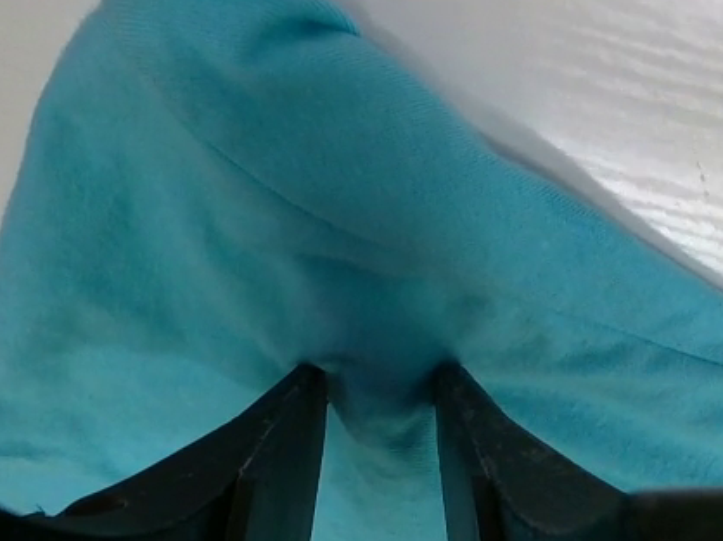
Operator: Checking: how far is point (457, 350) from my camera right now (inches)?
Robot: 5.4in
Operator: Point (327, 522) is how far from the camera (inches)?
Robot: 6.9in
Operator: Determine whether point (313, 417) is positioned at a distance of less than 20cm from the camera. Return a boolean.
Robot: true
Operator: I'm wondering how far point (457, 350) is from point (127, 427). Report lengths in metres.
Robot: 0.079m
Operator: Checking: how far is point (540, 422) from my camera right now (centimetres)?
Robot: 14.4cm
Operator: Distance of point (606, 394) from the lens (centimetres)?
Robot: 13.8cm
